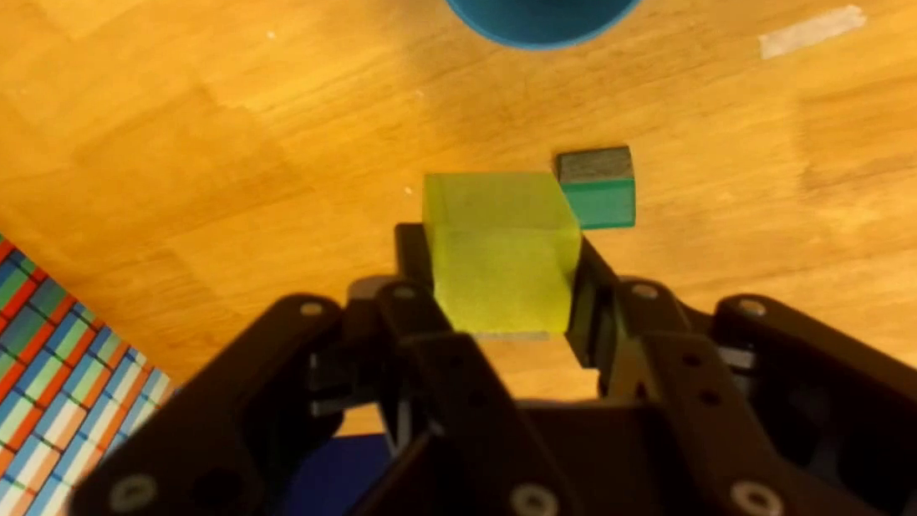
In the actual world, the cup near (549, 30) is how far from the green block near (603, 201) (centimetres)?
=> 13.6 cm
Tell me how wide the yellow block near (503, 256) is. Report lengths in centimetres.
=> 3.5 cm
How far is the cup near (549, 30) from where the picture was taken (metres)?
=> 0.226 m
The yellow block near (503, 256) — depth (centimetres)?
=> 14.5 cm
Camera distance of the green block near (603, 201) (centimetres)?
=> 33.3 cm
